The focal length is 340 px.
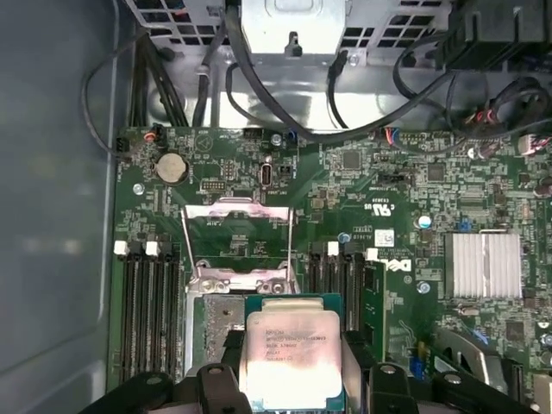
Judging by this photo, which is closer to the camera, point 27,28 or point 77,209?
point 27,28

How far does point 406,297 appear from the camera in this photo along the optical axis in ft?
0.748

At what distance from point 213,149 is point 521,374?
0.813ft

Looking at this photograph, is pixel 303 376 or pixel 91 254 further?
pixel 91 254

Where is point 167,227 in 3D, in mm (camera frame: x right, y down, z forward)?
(-72, 11, 233)

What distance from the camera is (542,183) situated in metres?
0.232

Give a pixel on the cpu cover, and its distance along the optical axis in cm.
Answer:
[242, 276], 22.2 cm

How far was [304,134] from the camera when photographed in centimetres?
21.4

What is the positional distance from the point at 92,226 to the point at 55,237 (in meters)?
0.036

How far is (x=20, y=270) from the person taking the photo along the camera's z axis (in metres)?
0.153

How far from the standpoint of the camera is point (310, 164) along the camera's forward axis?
9.27 inches

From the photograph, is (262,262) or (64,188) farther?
(262,262)

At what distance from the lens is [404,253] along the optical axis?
230mm

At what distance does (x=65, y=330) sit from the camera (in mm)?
187

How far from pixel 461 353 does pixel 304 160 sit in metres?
0.145

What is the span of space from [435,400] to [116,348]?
200mm

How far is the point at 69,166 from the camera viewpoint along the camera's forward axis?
18.7 centimetres

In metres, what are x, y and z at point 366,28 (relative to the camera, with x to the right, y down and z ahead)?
(0.061, -0.120, 0.223)
